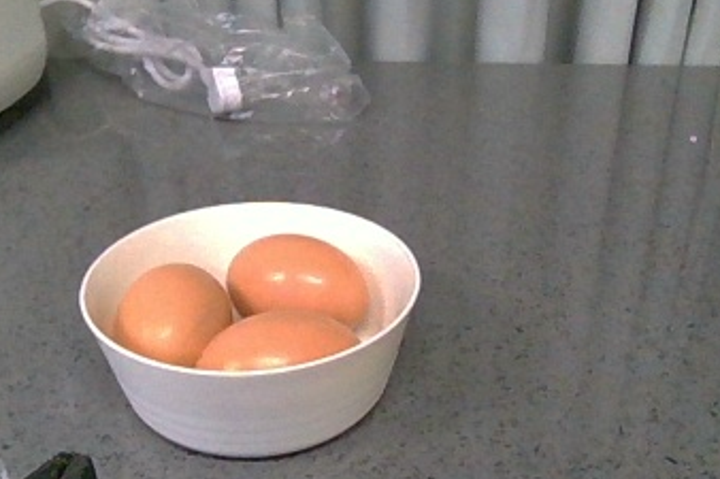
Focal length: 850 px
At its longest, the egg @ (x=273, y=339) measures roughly 0.05 m.
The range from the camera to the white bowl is 0.26 m.
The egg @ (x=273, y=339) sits 0.27 m from the camera.
